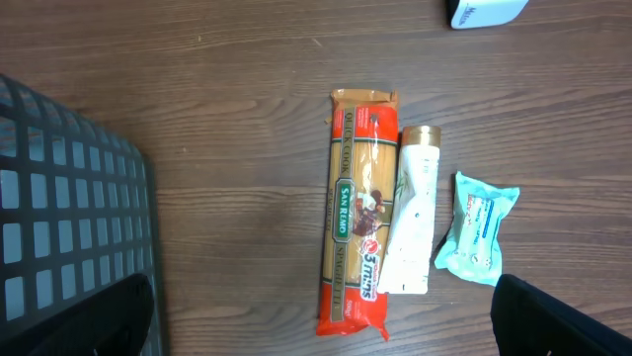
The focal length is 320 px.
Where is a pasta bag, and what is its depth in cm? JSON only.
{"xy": [360, 192], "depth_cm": 40.1}
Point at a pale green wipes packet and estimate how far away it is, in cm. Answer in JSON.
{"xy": [470, 256], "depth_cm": 39.5}
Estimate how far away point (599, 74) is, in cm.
43.3
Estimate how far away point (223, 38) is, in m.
0.468
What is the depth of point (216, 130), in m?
0.457
